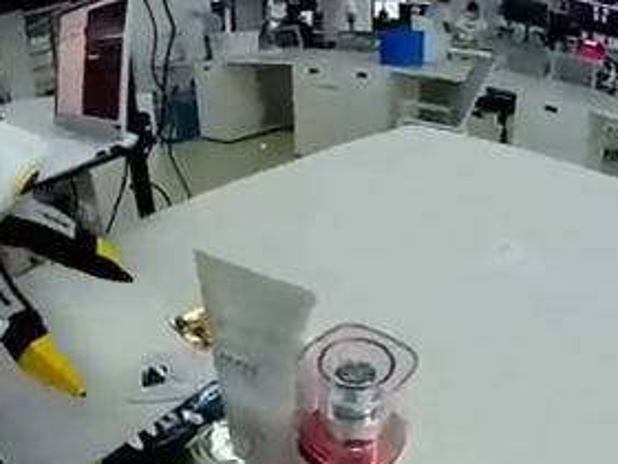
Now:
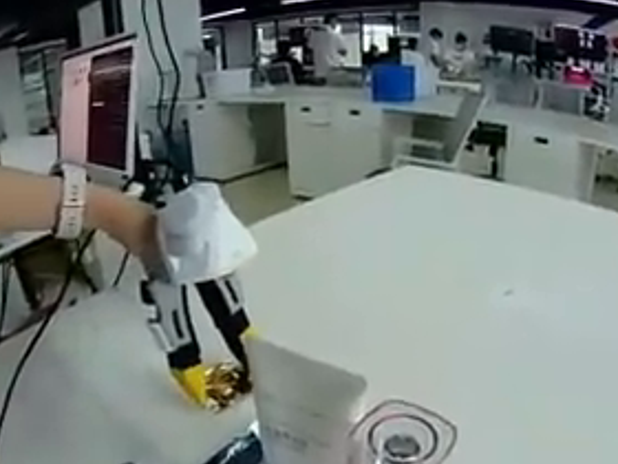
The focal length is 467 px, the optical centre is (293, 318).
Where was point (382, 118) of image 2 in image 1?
[390, 81]
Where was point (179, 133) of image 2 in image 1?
[186, 94]
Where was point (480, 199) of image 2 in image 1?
[480, 159]
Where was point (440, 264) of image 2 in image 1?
[435, 219]
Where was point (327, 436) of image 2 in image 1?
[277, 360]
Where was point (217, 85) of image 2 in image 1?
[224, 46]
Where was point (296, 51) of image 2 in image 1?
[306, 15]
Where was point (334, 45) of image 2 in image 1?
[344, 10]
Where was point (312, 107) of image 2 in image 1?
[319, 69]
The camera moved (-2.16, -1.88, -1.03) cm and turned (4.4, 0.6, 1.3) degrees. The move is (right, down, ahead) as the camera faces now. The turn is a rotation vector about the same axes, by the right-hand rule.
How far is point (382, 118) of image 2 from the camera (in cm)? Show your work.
In image 1: (390, 81)
Lens distortion: too large to triangulate
Estimated depth ≈ 250.5 cm
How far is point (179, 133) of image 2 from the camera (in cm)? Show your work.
In image 1: (186, 94)
Lens distortion: too large to triangulate
Estimated depth ≈ 360.5 cm
